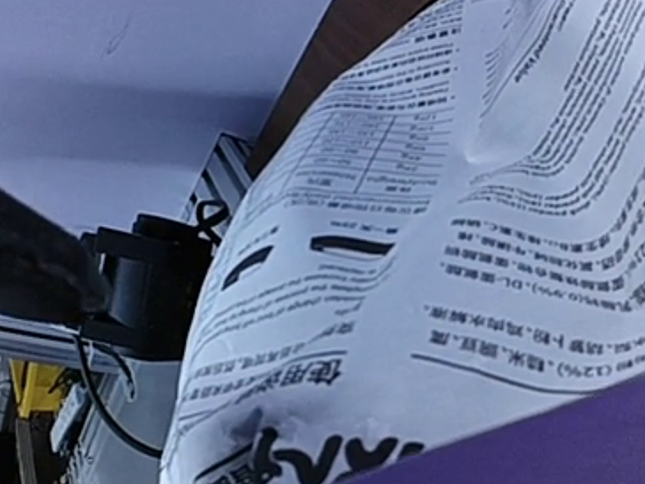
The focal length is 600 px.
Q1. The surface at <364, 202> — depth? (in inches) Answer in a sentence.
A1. The surface at <364, 202> has a depth from the camera of 5.8 in.

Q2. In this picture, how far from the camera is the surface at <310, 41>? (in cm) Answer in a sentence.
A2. The surface at <310, 41> appears at a camera distance of 49.3 cm.

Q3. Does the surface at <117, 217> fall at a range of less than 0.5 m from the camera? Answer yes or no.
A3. No

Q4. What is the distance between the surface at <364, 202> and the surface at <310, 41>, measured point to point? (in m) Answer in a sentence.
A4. The segment joining the surface at <364, 202> and the surface at <310, 41> has a length of 0.381 m.

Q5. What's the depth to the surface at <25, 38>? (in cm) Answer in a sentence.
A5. From the viewpoint of this photo, the surface at <25, 38> is 47.3 cm away.

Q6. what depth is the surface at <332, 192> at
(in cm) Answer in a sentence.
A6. From where the picture was taken, the surface at <332, 192> is about 15.5 cm away.

